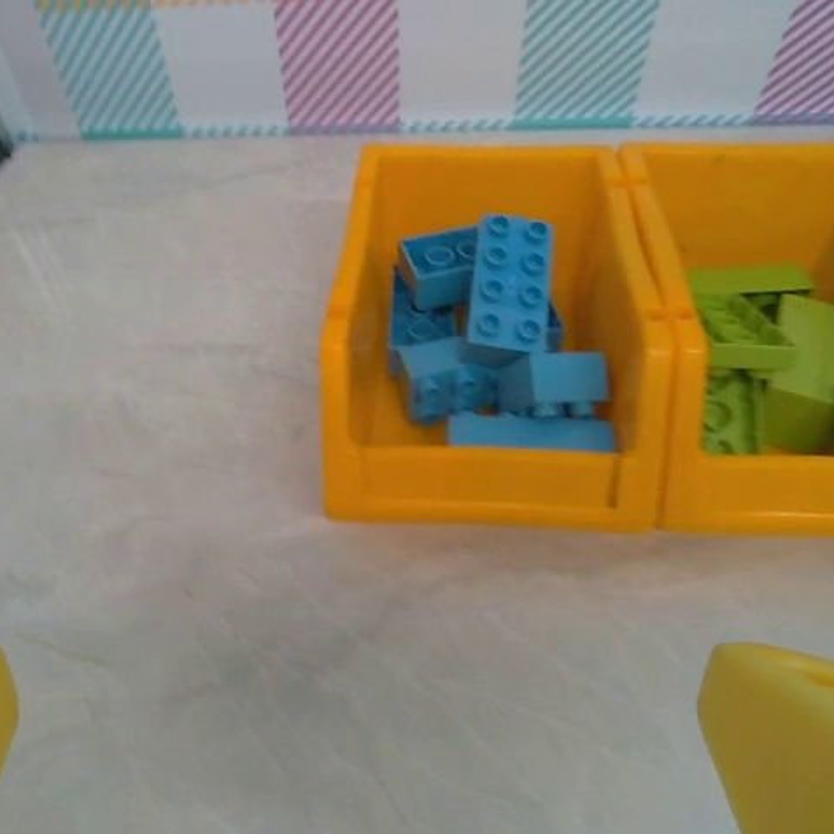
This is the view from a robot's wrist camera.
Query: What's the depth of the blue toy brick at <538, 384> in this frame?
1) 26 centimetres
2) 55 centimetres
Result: 1) 26 centimetres
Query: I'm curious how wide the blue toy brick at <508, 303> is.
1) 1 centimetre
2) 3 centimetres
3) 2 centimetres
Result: 2) 3 centimetres
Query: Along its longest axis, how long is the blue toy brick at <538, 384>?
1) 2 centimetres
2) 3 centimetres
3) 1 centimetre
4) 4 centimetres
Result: 4) 4 centimetres
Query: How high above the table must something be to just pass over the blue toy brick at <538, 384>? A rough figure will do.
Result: 5 centimetres
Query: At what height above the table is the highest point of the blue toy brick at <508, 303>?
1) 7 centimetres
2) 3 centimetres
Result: 1) 7 centimetres
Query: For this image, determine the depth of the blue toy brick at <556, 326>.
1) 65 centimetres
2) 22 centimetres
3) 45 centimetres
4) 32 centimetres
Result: 4) 32 centimetres
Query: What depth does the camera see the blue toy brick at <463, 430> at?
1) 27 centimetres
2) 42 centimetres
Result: 1) 27 centimetres
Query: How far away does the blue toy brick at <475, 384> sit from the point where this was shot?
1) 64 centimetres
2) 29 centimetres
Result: 2) 29 centimetres
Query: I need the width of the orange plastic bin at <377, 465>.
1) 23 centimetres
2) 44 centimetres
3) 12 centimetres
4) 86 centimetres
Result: 3) 12 centimetres
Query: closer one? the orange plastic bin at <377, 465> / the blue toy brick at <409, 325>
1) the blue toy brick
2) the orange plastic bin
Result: 2) the orange plastic bin
